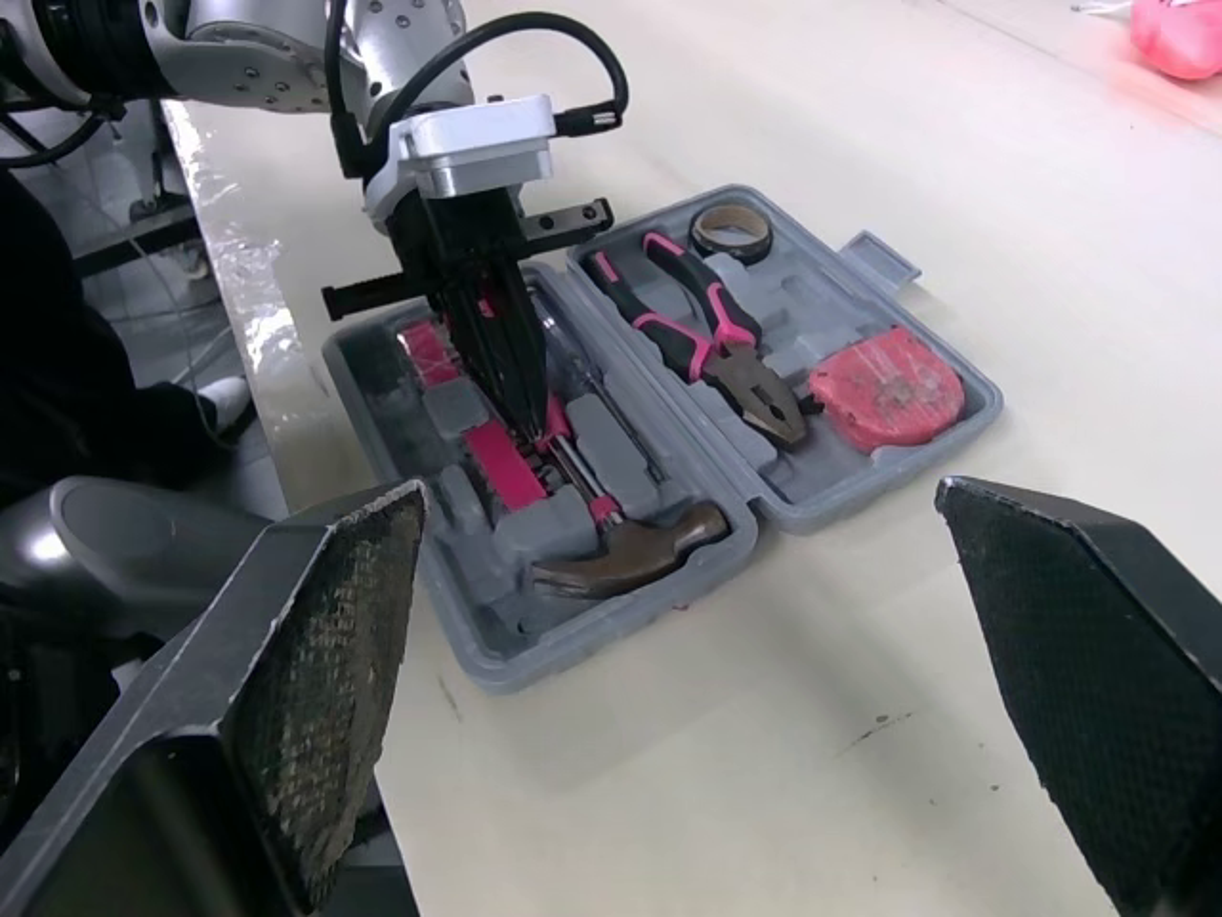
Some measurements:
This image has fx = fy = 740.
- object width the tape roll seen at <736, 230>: 4.3 cm
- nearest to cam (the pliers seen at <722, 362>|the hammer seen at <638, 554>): the hammer
